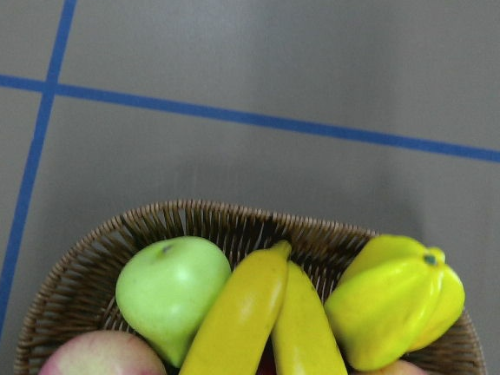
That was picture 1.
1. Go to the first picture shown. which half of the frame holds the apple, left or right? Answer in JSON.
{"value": "left"}
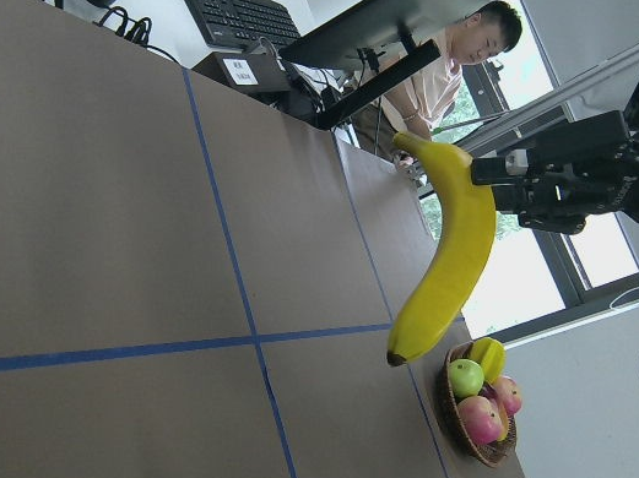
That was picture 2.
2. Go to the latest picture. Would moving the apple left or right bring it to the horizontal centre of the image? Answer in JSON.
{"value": "left"}
